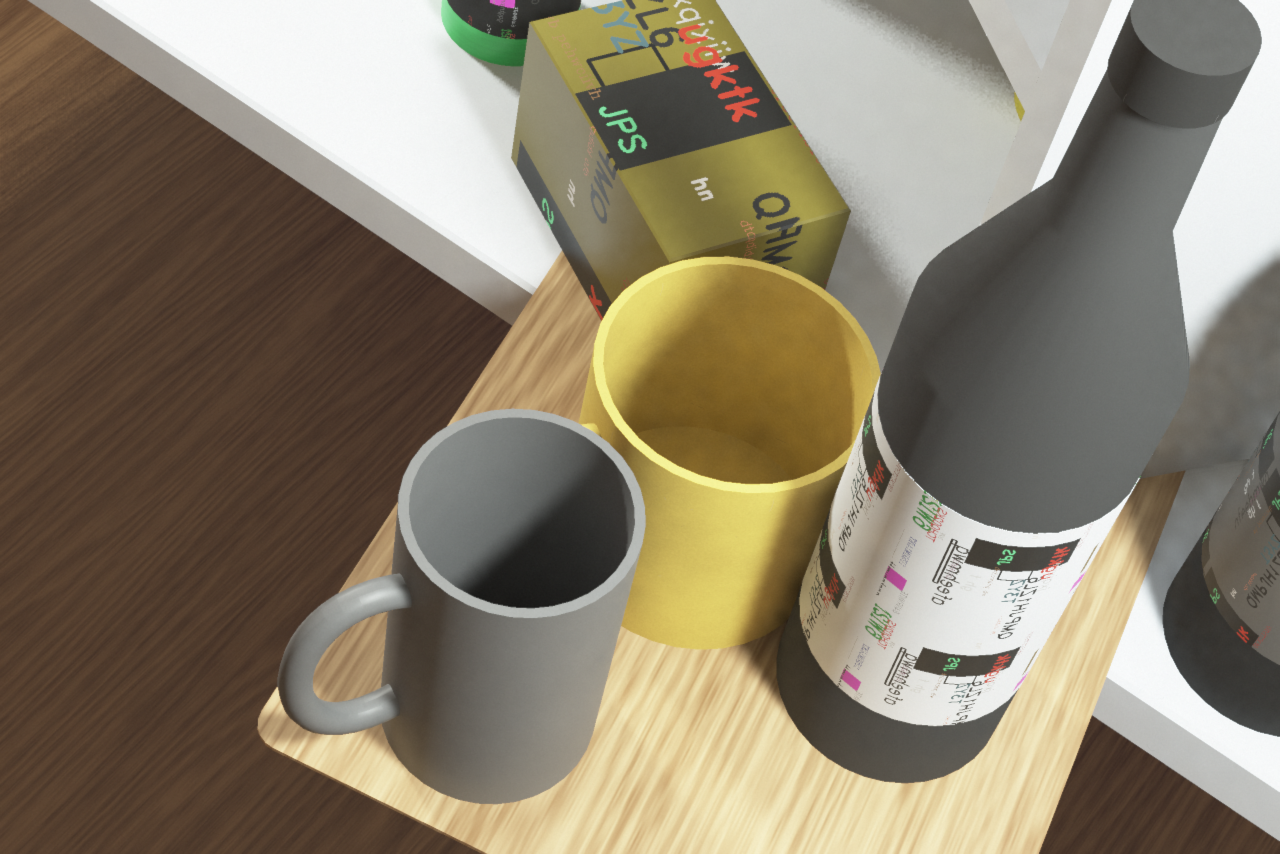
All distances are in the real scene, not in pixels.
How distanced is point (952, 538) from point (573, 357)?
22.7 centimetres

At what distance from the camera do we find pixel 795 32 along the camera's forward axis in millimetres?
890

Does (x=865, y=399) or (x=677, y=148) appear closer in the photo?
(x=865, y=399)

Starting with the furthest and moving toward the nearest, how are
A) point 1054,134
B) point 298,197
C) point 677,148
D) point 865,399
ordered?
point 298,197 > point 677,148 > point 865,399 > point 1054,134

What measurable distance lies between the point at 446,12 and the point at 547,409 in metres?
0.186

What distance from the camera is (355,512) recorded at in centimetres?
164.4

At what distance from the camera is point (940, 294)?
0.582 meters

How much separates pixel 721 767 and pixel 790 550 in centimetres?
7.4

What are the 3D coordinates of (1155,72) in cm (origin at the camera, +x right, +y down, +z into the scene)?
(11.3, -7.8, 49.8)

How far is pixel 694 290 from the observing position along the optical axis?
724 mm

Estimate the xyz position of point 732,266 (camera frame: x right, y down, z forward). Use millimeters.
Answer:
(29, -51, 716)

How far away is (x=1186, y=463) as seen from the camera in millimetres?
808

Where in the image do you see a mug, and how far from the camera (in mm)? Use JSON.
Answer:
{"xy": [469, 657], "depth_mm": 629}

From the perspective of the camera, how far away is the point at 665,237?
745 mm

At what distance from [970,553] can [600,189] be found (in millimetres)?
226

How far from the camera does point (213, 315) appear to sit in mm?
1728

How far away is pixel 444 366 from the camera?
173.0 centimetres

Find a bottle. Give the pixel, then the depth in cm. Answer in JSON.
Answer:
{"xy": [1012, 420], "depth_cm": 57.0}

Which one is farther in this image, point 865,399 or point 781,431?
point 781,431
